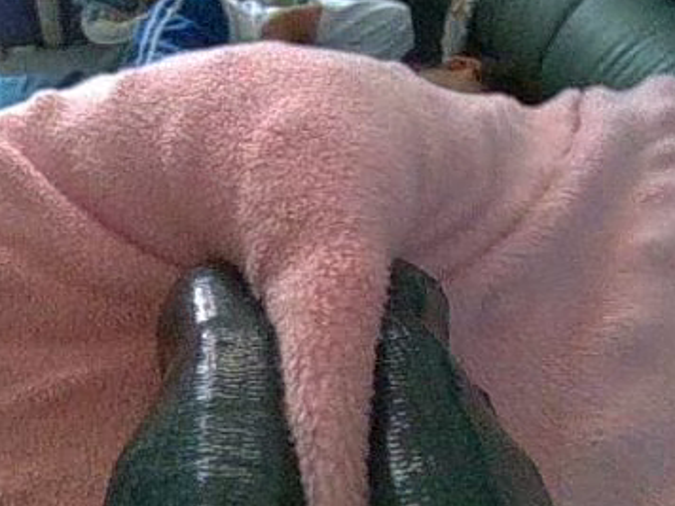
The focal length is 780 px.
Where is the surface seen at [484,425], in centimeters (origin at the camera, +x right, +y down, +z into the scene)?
(1.2, 1.5, 6.7)

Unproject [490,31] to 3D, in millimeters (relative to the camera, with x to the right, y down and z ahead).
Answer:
(235, -346, 1242)

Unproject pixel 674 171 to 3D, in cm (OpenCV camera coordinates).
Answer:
(5.6, -1.4, 13.7)

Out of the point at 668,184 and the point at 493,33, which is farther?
the point at 493,33

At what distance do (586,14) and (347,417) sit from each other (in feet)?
3.661

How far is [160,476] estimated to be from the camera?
0.060 metres

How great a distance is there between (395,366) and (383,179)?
0.086 ft

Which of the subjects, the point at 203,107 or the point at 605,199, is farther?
the point at 605,199

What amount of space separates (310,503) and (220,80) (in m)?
0.061

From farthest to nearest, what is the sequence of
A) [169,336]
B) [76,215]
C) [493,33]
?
1. [493,33]
2. [76,215]
3. [169,336]

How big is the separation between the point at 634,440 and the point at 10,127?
101mm

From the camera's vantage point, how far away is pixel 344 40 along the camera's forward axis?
39.90 inches

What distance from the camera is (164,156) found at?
10.0 cm

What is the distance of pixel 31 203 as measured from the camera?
109 millimetres

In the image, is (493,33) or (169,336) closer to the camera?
(169,336)

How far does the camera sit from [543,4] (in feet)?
3.738

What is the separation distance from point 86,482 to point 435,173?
6.1cm

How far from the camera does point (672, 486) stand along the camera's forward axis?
99 mm

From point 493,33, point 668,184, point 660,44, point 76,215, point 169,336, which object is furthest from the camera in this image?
point 493,33

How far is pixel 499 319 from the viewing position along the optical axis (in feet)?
0.373

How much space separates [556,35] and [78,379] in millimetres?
1110

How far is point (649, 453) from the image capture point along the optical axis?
0.336 ft

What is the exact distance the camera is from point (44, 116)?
0.115 metres
